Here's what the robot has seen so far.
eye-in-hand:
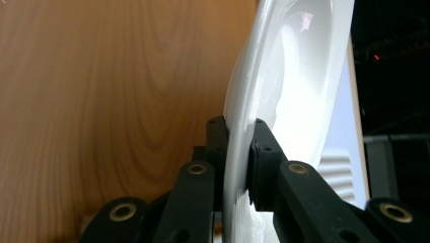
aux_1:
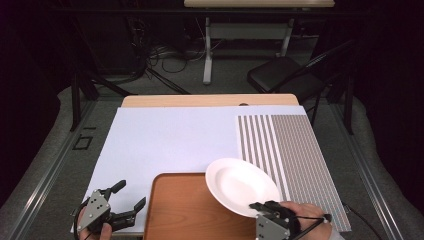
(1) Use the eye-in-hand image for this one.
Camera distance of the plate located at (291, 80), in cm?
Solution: 17.1 centimetres
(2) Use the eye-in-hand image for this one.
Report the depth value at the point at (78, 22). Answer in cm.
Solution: 16.8 centimetres
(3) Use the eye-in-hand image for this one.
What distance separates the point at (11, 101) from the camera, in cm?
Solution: 13.8 centimetres
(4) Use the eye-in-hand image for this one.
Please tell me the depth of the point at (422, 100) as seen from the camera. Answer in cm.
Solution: 155.0 centimetres
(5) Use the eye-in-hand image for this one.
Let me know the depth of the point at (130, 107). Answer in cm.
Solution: 18.3 centimetres
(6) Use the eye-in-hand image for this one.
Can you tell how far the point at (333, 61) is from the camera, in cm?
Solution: 17.4 centimetres
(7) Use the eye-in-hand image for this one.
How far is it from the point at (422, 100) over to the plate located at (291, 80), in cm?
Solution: 197.6 centimetres
